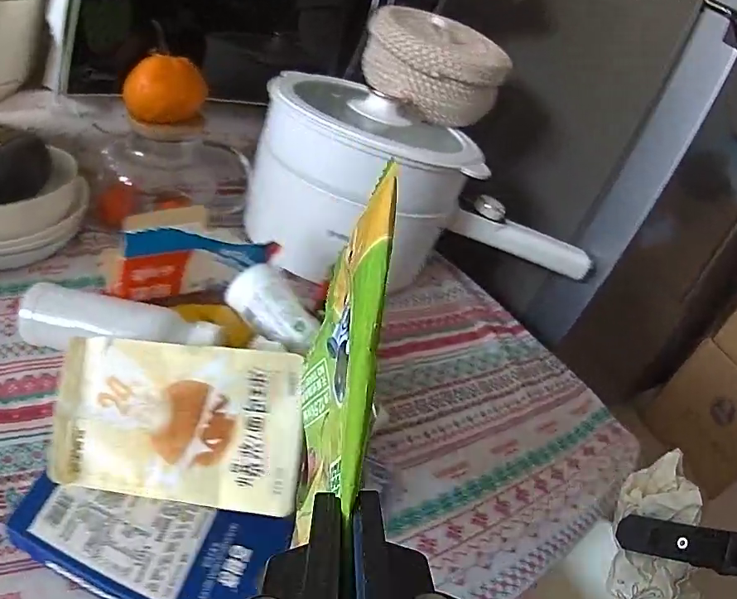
**Question:** How far is the white bottle located at (90, 321) from where the picture was taken, in centimetres? Tell me briefly.
**Answer:** That's 31.4 cm.

**Question:** Point to an orange.
**Answer:** (165, 89)

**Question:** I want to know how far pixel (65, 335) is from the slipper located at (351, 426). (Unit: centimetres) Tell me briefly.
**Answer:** The camera can't see the slipper from here.

**Question:** Tell me the distance from the viewpoint to pixel (173, 132). (Unit: centimetres) Tell me briefly.
**Answer:** It's about 44.4 cm away.

**Question:** Give a pixel on a yellow pouch, and its distance along the optical axis in centimetres.
**Answer:** (181, 424), 26.2 cm

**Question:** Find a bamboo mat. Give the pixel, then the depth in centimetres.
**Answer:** I can't tell, because I don't see any bamboo mat.

